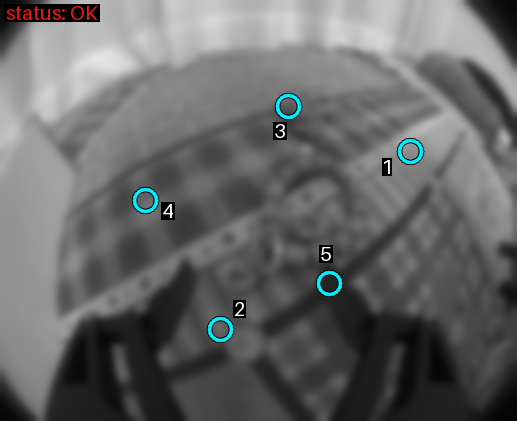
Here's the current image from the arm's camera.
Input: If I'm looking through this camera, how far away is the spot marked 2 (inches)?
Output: Around 4.1 in
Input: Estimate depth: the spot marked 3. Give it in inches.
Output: Around 8.0 in
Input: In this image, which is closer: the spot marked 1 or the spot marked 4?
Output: The spot marked 4
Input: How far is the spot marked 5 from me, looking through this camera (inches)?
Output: Around 3.9 in
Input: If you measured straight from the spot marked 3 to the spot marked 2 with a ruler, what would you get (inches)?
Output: Around 8.8 in
